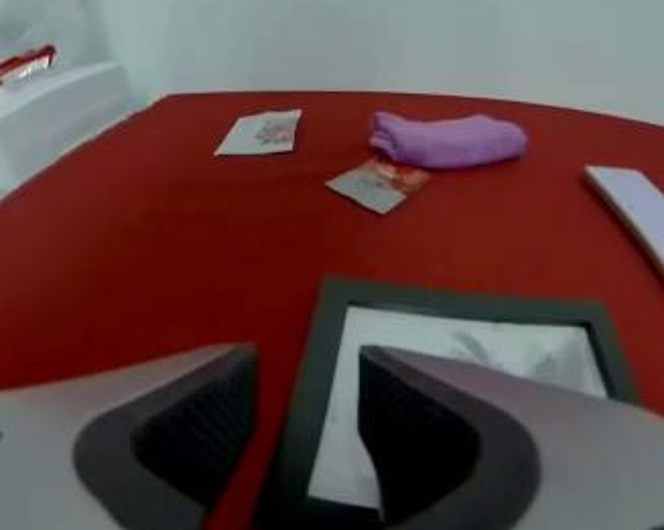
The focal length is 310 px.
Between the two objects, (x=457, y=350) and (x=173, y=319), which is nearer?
(x=457, y=350)

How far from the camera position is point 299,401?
12.0cm

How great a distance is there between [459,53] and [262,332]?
47.1 centimetres

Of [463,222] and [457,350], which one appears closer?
[457,350]

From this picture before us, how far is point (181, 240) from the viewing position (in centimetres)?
20.3

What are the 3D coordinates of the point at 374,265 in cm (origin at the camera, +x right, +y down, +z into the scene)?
(2.6, 0.0, 18.9)

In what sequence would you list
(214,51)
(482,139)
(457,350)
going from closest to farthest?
(457,350) < (482,139) < (214,51)

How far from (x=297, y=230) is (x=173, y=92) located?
1.618ft

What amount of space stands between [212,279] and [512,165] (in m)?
0.28

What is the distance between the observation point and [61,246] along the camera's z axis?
0.19 m

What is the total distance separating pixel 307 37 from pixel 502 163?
34.8 centimetres

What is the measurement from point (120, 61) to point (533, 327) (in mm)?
736

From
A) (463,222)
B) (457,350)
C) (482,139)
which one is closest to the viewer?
(457,350)

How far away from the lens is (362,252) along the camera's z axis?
0.20 meters

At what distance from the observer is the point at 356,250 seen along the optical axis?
19.7 centimetres

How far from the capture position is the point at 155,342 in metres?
0.15

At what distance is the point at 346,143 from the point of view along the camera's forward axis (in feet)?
1.00

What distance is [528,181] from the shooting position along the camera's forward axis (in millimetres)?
249

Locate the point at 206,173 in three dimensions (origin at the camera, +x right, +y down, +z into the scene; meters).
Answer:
(-0.121, -0.085, 0.268)

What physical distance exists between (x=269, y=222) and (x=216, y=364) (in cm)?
13.7

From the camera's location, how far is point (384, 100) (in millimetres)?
407

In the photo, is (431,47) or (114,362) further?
(431,47)

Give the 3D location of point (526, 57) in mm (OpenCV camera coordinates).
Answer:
(310, -297, 363)
